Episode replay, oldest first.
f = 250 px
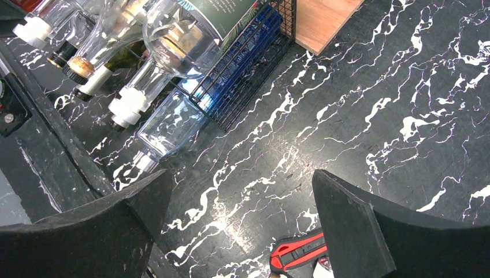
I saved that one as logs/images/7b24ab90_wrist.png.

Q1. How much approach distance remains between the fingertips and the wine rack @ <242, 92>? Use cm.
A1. 25.7

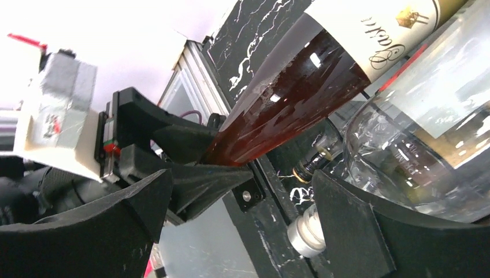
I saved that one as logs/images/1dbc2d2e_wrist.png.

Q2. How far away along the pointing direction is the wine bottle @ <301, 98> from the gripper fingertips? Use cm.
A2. 5.1

